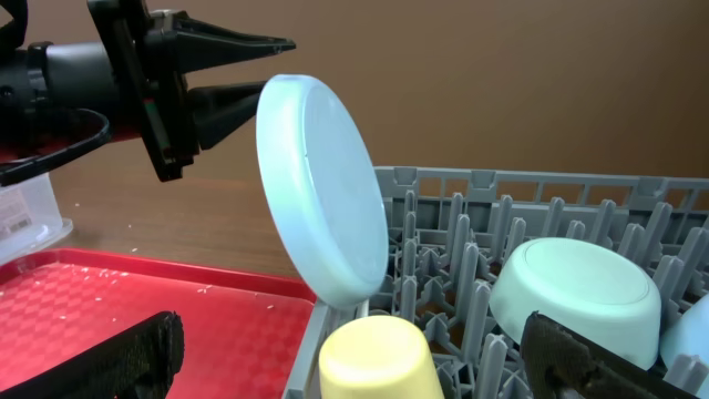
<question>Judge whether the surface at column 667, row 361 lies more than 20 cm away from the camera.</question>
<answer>yes</answer>
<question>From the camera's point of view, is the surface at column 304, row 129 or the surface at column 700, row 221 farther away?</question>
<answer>My answer is the surface at column 700, row 221.</answer>
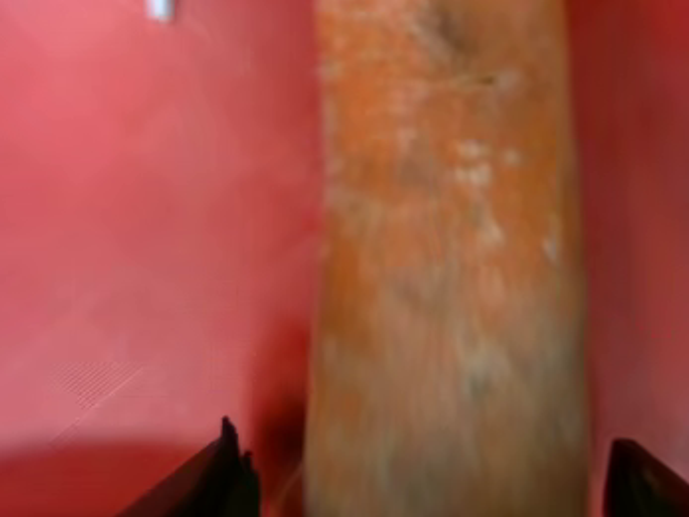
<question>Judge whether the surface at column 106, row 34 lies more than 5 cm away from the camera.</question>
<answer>yes</answer>
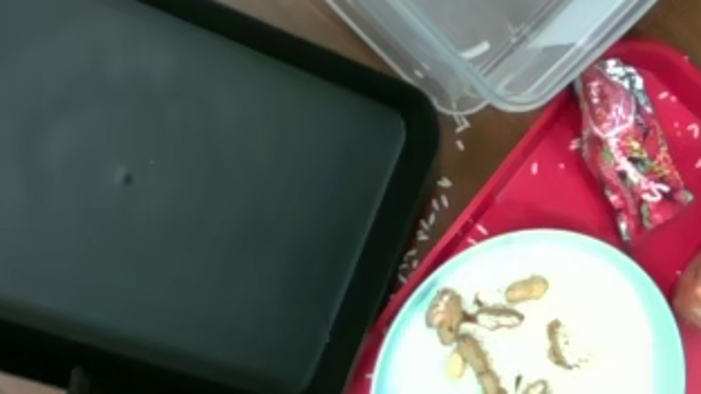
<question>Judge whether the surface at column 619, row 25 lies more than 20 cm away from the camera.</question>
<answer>yes</answer>
